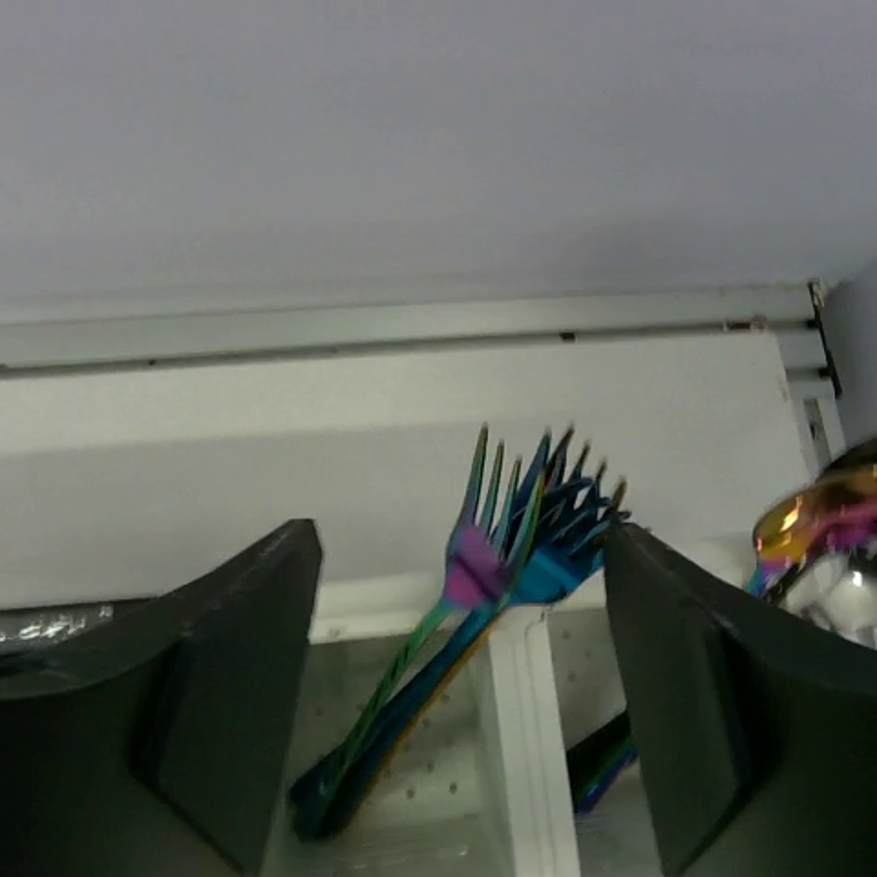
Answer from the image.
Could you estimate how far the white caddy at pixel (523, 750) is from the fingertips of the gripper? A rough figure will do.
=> About 8 centimeters
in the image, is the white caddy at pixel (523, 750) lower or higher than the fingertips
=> Lower
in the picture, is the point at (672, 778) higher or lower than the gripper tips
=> Lower
